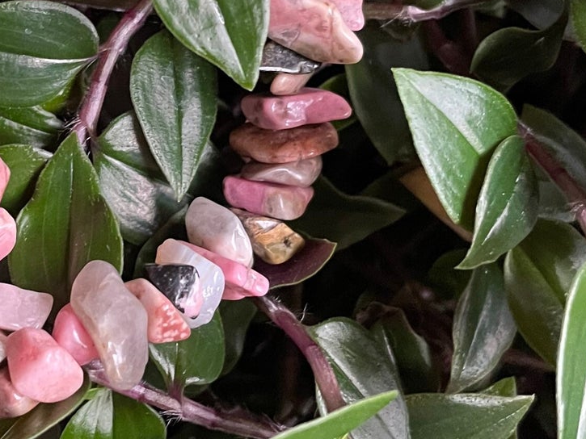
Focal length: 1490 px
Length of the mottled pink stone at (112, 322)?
1.5 cm
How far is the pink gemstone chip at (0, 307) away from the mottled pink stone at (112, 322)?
1.3 cm
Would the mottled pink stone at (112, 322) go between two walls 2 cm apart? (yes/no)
yes
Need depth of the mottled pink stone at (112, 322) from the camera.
16.8 cm
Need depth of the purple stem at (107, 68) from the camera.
18.3 cm
